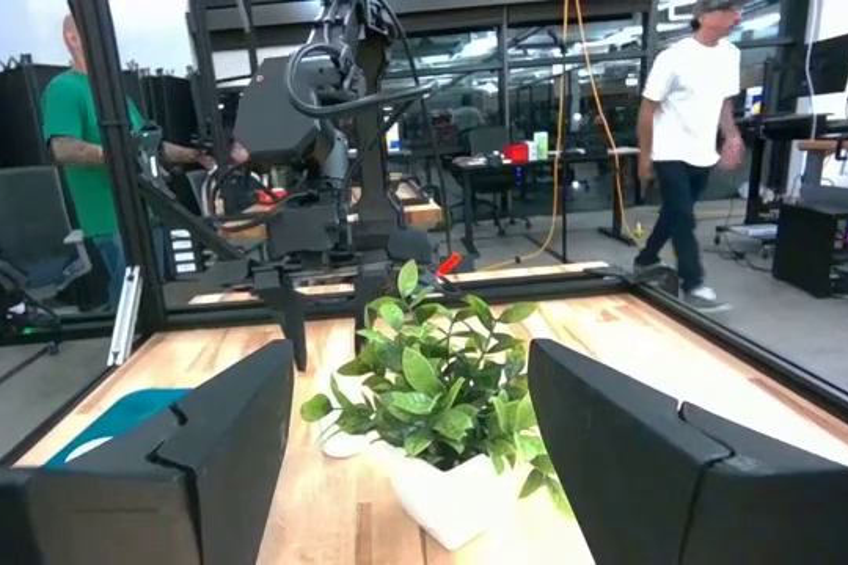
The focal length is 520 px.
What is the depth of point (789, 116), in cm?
338.8
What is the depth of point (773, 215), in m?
3.621
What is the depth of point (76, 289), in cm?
312.2
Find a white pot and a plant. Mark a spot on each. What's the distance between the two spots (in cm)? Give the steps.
White pot: pixel (459, 501), depth ≈ 32.4 cm
Plant: pixel (445, 407), depth ≈ 30.0 cm
Offset in the image plane ≈ 6.7 cm
Depth offset = 32.4 − 30.0 = 2.4 cm
Straight-line distance = √(offset in the image plane² + depth offset²) = √(6.7² + 2.4²) = 7.1 cm
